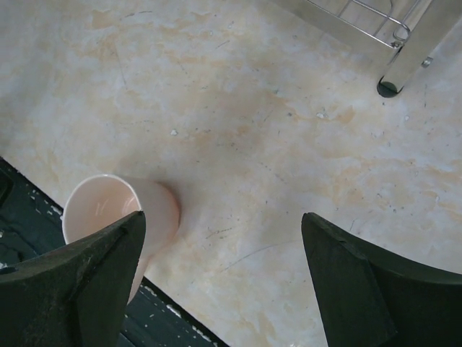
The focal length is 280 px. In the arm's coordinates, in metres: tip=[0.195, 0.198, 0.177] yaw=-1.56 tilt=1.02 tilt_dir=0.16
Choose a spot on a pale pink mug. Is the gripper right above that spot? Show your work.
Pale pink mug: at (102, 199)
Where the gripper would land: (262, 214)
Offset right in the image ≈ -0.161 m
Offset up in the image ≈ 0.015 m
Image right, in the arm's axes = (cos(yaw), sin(yaw)) = (cos(-1.56), sin(-1.56)) = (0.011, -1.000)
Image up, in the arm's axes = (-sin(yaw), cos(yaw)) = (1.000, 0.011)
Move = offset right × image right + offset up × image up = -0.161 × (0.011, -1.000) + 0.015 × (1.000, 0.011) = (0.013, 0.161) m
Goal = tip + move = (0.195, 0.198) + (0.013, 0.161) = (0.208, 0.359) m
Distance to move = √(0.013² + 0.161²) = 0.162 m
Lined up (within 0.02 m)? 0.162 ≥ 0.02, so no
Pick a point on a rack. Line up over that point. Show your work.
Rack: at (398, 32)
Where the gripper would land: (262, 214)
Offset right in the image ≈ 0.147 m
Offset up in the image ≈ 0.186 m
Image right, in the arm's axes = (cos(yaw), sin(yaw)) = (cos(-1.56), sin(-1.56)) = (0.011, -1.000)
Image up, in the arm's axes = (-sin(yaw), cos(yaw)) = (1.000, 0.011)
Move = offset right × image right + offset up × image up = 0.147 × (0.011, -1.000) + 0.186 × (1.000, 0.011) = (0.188, -0.145) m
Goal = tip + move = (0.195, 0.198) + (0.188, -0.145) = (0.383, 0.053) m
Distance to move = √(0.188² + (-0.145)²) = 0.237 m
Lined up before moving (within 0.02 m)? 0.237 ≥ 0.02, so no
